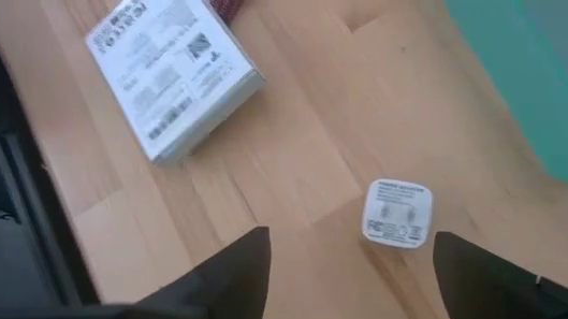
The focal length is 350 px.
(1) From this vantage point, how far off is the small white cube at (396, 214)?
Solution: 17.3 centimeters
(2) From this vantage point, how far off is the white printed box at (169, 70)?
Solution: 21.7 centimeters
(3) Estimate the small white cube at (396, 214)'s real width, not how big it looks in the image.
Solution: 3.2 centimeters
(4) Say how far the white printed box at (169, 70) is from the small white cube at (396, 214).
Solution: 16.5 centimeters
